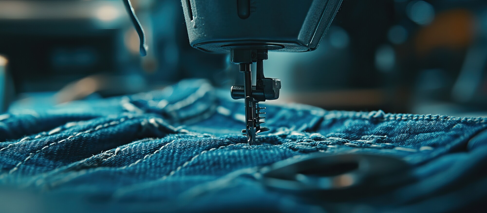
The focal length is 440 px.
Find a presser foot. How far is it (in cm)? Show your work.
Position in the image: (253, 91)
Opposite edges: (250, 49), (254, 141)
Size in the image = √((254 - 250)² + (141 - 49)²) = 92 px
Actual size ≈ 4.5 cm
Distance from the camera = focal length · actual size / size in the image = 440 · 4.5 / 92 = 21.5 cm
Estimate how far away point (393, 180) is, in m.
0.151
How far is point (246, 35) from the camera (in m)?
0.194
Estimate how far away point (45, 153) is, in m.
0.201
